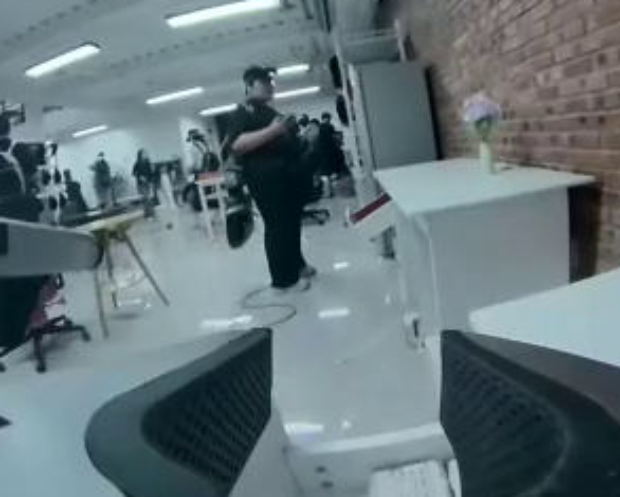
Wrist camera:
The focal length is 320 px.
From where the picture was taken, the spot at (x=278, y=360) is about 1571mm away.
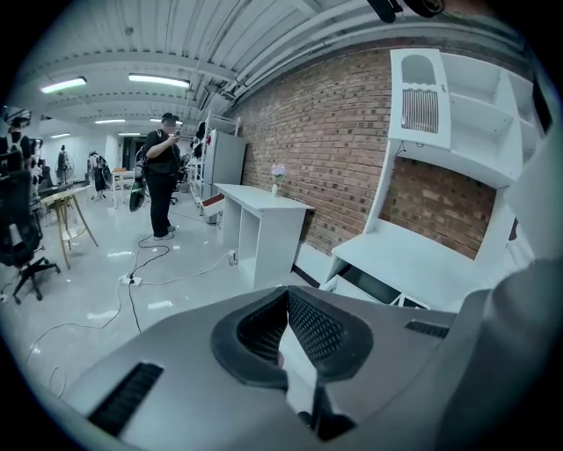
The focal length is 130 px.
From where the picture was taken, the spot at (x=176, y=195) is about 3423mm away.
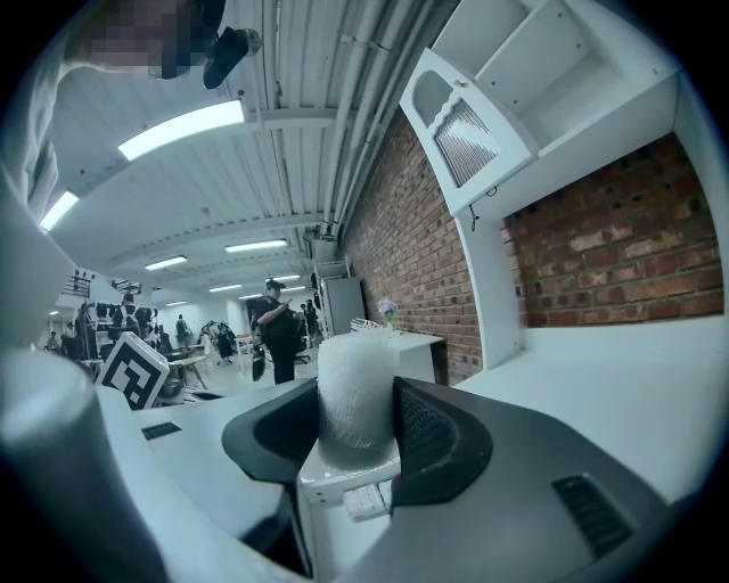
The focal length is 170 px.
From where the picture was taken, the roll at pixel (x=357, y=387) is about 82mm away.
